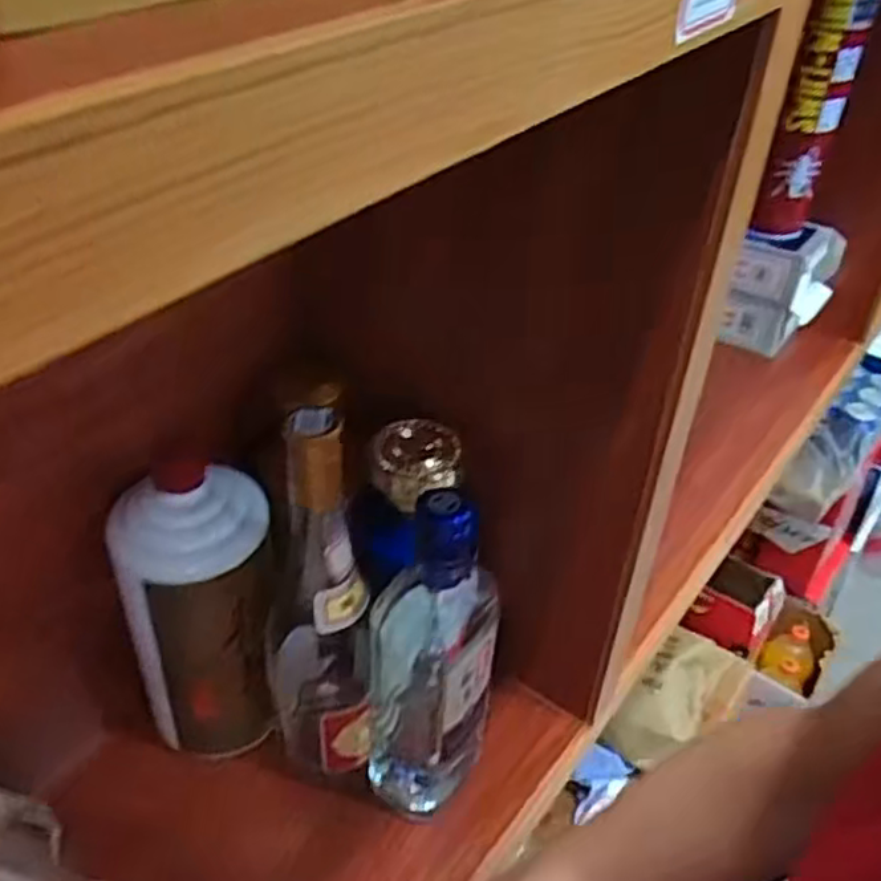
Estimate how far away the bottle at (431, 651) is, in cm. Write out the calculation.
Edges: (438, 490), (429, 815)
True span ≈ 18.5 cm
Span in pixels = sqrt((438 - 429)^2 + (815 - 490)^2) = 325 px
Focal length ≈ 850 px
Depth = focal length * true span / span in pixels = 850 * 18.5 / 325 = 48.4 cm
